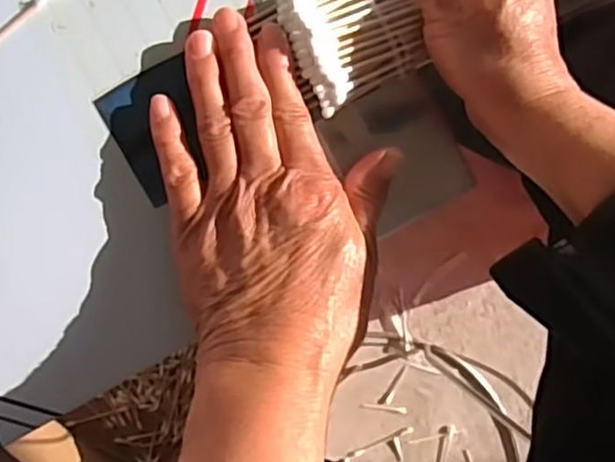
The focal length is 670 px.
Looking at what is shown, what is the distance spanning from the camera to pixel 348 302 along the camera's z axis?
0.294 m

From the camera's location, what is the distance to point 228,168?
0.301 metres

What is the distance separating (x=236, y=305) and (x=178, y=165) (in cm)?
6.8

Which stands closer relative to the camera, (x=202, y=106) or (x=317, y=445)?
(x=317, y=445)

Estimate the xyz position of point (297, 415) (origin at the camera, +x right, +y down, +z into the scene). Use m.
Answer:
(-0.005, 0.070, 0.269)

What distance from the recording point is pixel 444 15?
11.88 inches

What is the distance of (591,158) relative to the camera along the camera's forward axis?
0.921 ft

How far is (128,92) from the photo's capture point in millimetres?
311

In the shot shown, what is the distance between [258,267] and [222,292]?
0.019 meters

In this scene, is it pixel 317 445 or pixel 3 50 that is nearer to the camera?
pixel 317 445

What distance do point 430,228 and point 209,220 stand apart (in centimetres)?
54.7

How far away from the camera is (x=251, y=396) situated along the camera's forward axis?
0.269 m

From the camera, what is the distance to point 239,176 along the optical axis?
300 millimetres

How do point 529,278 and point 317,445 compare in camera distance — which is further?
point 529,278

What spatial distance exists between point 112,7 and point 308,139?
114 millimetres

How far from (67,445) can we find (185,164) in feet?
1.606

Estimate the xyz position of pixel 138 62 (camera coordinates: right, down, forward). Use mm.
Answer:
(-82, -81, 310)

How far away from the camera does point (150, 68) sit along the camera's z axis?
1.024 ft

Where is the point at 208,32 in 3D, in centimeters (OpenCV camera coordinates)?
(-4.7, -9.4, 30.4)

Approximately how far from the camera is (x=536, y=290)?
31.6 centimetres

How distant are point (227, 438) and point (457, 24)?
7.84 inches
